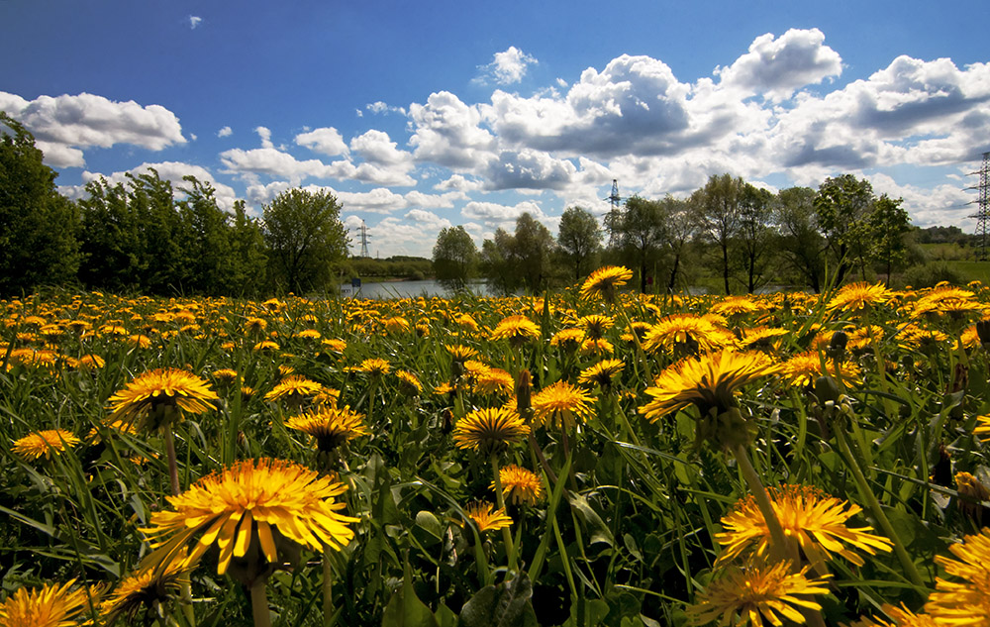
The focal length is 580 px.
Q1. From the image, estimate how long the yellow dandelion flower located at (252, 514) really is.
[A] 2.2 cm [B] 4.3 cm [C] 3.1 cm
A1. [B] 4.3 cm

